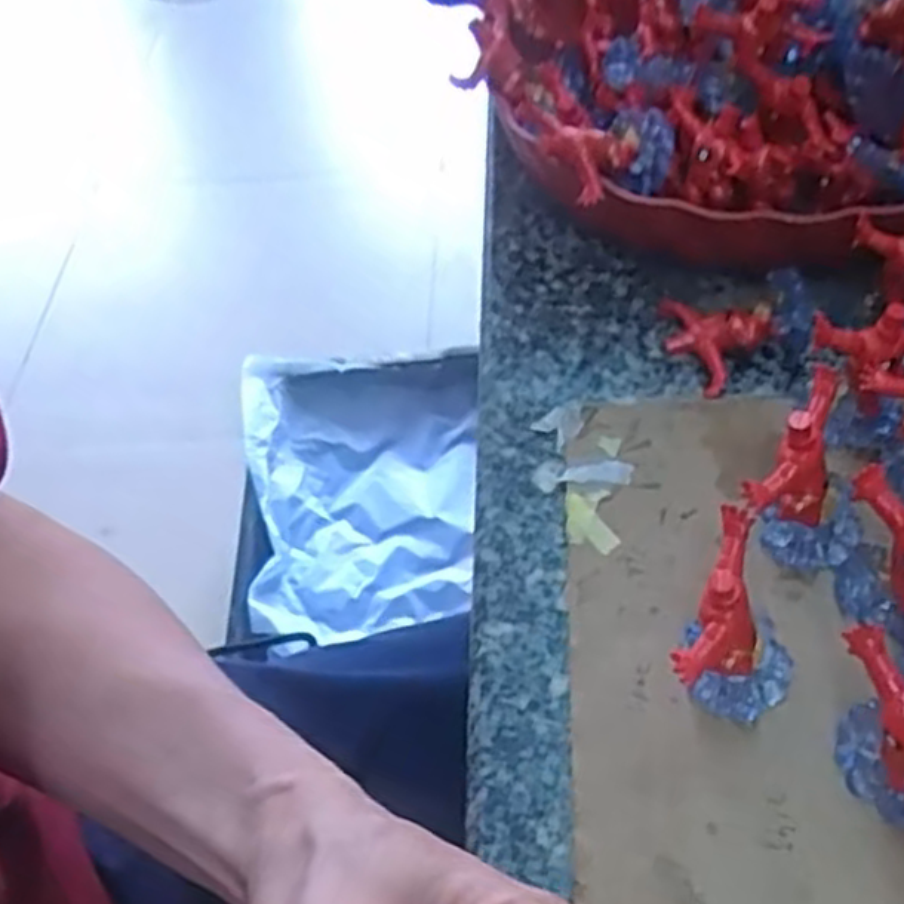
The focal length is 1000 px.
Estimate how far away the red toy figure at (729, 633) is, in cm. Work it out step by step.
Edge pixels: (752, 521), (693, 699)
True size ≈ 5.2 cm
Apparent size = √((752 - 693)² + (699 - 521)²) = 188 px
Depth = focal length · true size / apparent size = 1000 · 5.2 / 188 = 27.7 cm
